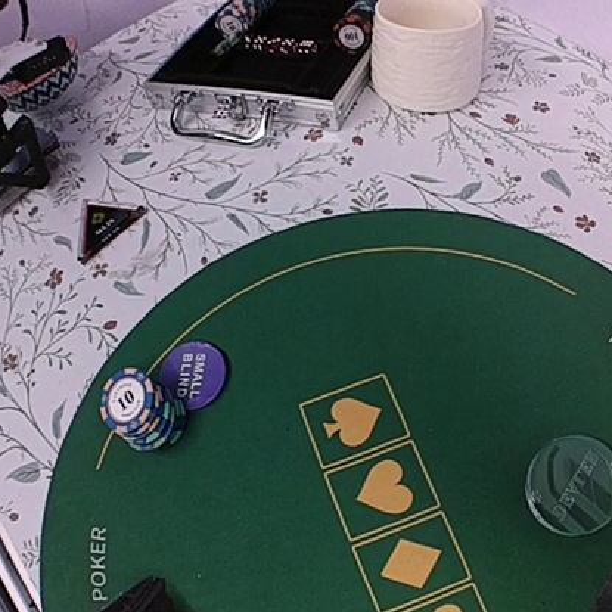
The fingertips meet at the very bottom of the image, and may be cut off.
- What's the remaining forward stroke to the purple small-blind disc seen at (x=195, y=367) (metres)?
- 0.212 m
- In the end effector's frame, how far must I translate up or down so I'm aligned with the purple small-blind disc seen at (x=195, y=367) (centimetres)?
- down: 5.3 cm
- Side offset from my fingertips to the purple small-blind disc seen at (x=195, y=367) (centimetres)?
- left: 11.8 cm
